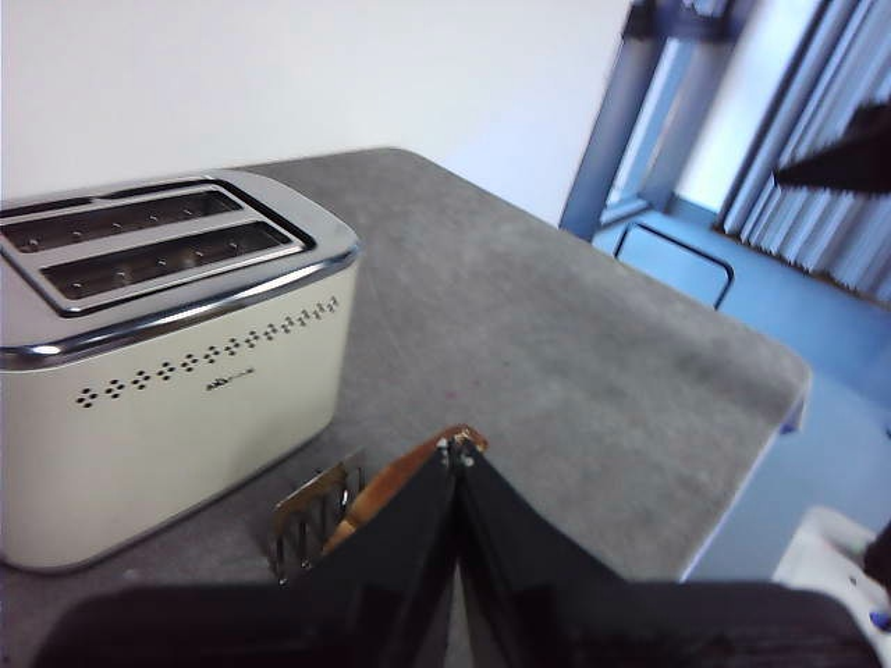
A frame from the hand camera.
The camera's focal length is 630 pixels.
[request] Along the approach vector, what's the offset from the TCP to the cream-white boxy toaster near (177, 306)? Answer in cm.
[reply] 20.0
[request] With respect to the gripper, is the cream-white boxy toaster near (177, 306) located on the left or on the right?
[reply] left
